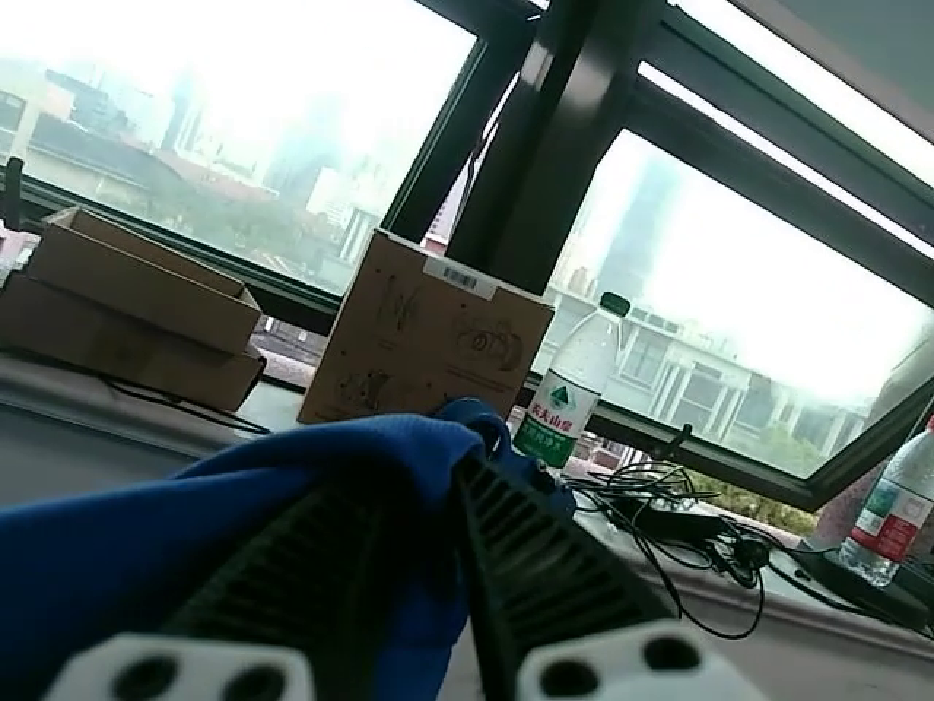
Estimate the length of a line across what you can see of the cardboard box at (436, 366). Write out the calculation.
Real size ≈ 18.2 cm
Edge pixels: (334, 323), (514, 400)
Size in pixels = √((514 - 334)² + (400 - 323)²) = 196 px
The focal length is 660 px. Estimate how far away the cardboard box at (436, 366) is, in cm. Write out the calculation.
Depth = focal length · real size / size in pixels = 660 · 18.2 / 196 = 61.3 cm
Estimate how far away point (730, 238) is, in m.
0.903
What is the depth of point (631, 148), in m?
0.819
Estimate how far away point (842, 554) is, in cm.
77.9
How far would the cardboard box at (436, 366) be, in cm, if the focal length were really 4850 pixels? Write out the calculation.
Depth = focal length · real size / size in pixels = 4850 · 18.2 / 196 = 450.4 cm
